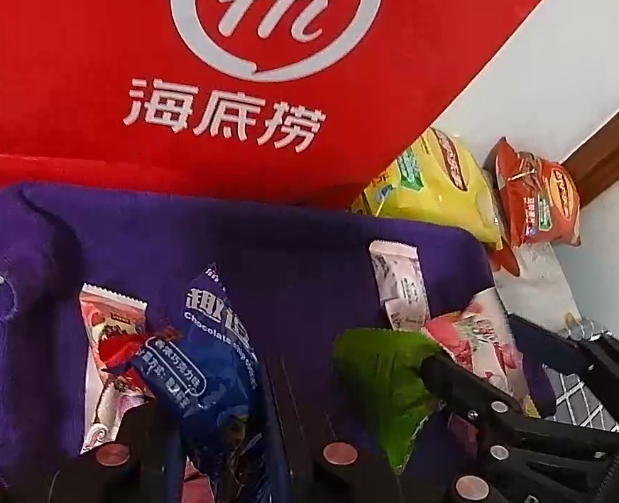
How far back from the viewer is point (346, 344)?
24.5 centimetres

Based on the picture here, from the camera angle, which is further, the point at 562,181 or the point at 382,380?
the point at 562,181

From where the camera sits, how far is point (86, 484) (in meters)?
0.058

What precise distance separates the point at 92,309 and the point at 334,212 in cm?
15.6

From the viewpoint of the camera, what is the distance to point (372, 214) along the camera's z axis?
1.011 ft

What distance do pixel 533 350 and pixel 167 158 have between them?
0.223 meters

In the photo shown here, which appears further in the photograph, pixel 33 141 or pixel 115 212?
pixel 115 212

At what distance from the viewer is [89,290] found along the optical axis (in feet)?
0.605

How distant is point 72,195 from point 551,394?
33.9cm

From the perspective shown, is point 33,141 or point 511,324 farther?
point 511,324

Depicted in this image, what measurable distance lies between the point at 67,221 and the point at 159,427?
0.156 metres

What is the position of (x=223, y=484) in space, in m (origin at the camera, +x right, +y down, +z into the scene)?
(-0.018, 0.056, 0.092)

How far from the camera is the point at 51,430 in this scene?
0.148 meters

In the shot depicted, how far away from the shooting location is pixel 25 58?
0.130 meters

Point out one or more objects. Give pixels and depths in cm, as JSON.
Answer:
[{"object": "blue chocolate snack packet", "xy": [214, 378], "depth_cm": 9.0}, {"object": "green packet", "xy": [380, 378], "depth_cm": 22.5}, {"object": "purple cloth", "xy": [274, 257], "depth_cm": 26.7}]

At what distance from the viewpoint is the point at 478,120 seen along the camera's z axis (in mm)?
439

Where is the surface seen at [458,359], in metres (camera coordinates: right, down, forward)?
(0.074, 0.050, 0.199)

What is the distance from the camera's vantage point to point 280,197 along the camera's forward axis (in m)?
0.253
